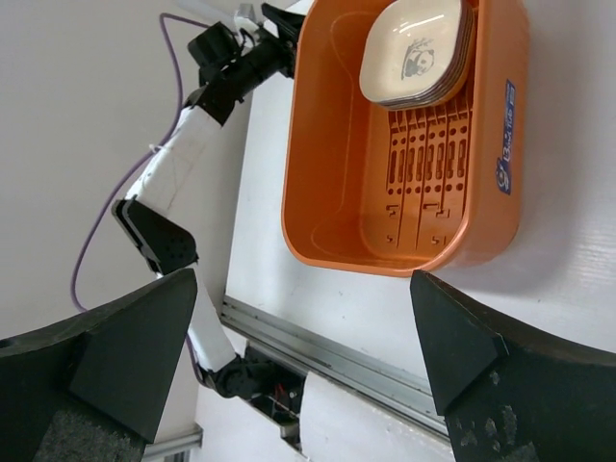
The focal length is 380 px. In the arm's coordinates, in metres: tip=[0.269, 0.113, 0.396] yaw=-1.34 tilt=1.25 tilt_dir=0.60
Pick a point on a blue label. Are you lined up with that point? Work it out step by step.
Blue label: at (505, 134)
Spot straight below the gripper: (579, 297)
Offset right in the picture ≈ -0.021 m
Offset up in the picture ≈ 0.163 m
Picture right, in the arm's axes = (cos(yaw), sin(yaw)) = (cos(-1.34), sin(-1.34)) = (0.229, -0.973)
Picture up, in the arm's axes = (-sin(yaw), cos(yaw)) = (0.973, 0.229)
Move = offset right * picture right + offset up * picture up = -0.021 * (0.229, -0.973) + 0.163 * (0.973, 0.229) = (0.154, 0.058) m
Target = tip + move = (0.269, 0.113) + (0.154, 0.058) = (0.423, 0.171) m
Distance to move = sqrt(0.154^2 + 0.058^2) = 0.165 m
Lined up (within 0.02 m)? 0.165 >= 0.02, so no
